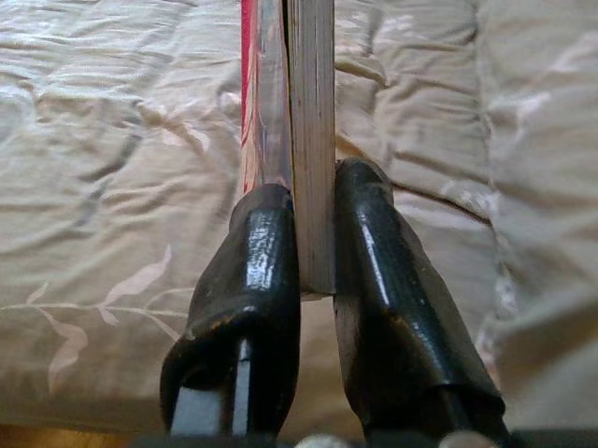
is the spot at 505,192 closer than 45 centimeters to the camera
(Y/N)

Y

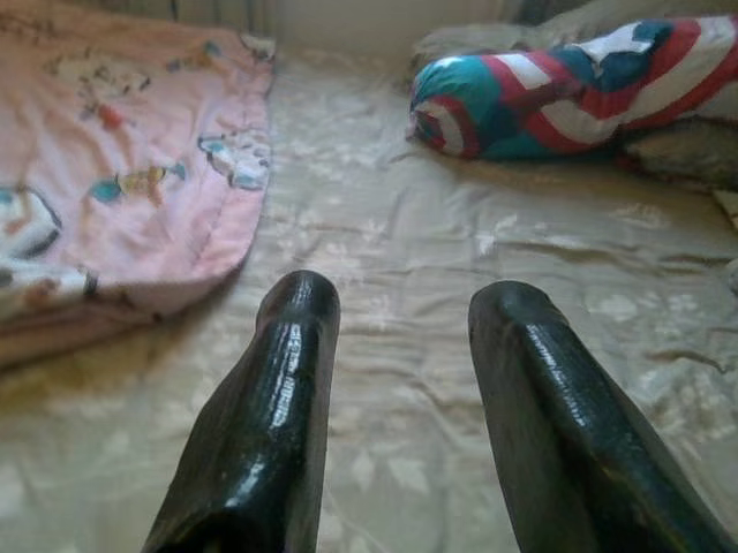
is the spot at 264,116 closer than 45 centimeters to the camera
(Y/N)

N

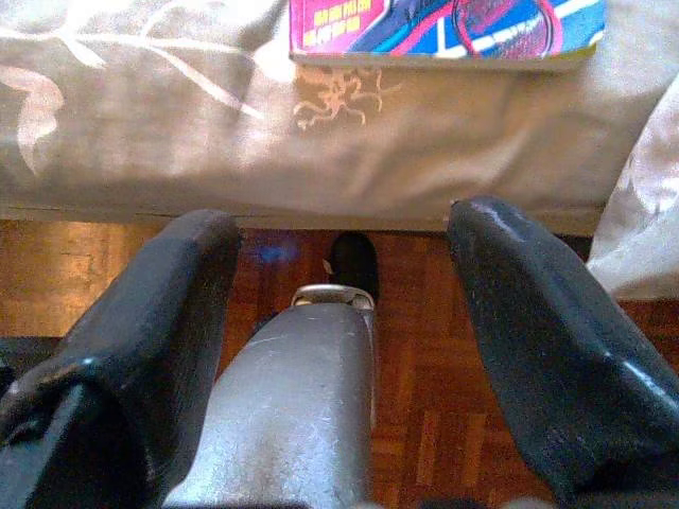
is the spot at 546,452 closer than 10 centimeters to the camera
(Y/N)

Y

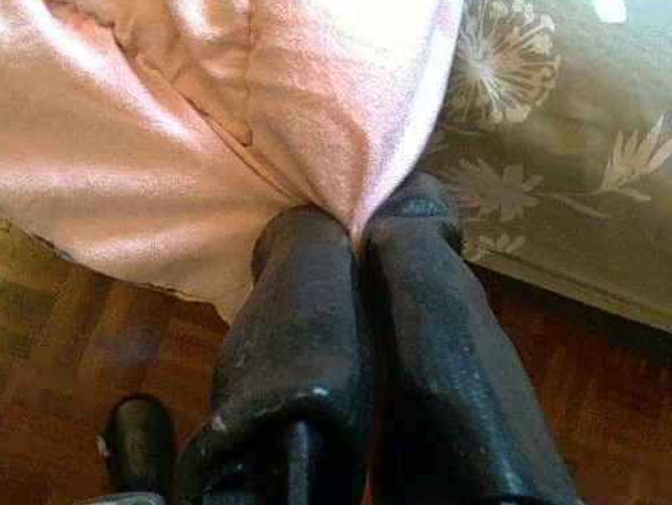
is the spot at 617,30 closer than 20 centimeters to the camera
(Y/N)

N

